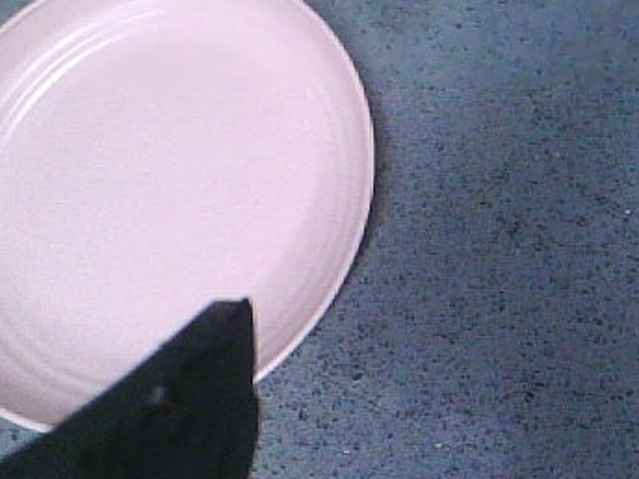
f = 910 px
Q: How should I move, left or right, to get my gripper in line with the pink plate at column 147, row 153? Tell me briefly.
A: From what I can see, left.
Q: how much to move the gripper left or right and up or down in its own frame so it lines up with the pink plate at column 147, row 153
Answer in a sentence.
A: It's 12.7 cm to the left and 6.9 cm down.
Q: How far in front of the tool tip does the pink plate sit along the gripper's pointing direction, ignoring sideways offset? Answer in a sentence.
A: It's 26.8 cm.
